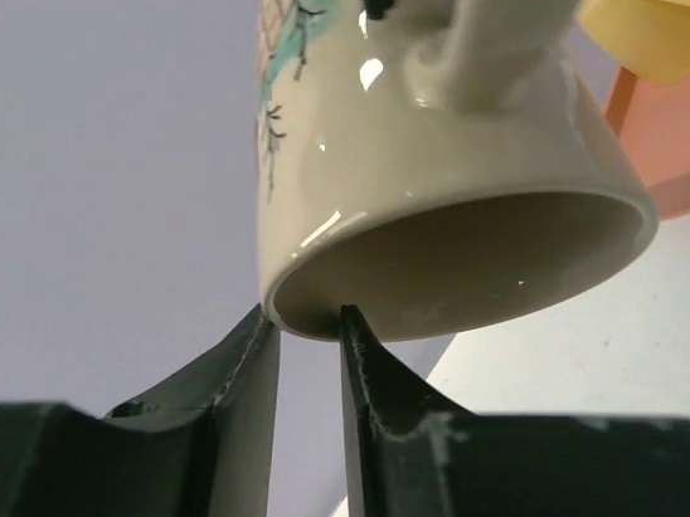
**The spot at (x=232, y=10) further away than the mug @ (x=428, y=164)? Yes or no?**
Yes.

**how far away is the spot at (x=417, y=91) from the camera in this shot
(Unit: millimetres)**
94

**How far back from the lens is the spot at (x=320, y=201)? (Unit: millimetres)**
99

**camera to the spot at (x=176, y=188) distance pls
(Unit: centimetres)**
53.1

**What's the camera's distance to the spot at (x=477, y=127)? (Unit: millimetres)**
92

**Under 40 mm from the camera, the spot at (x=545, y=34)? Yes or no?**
No.

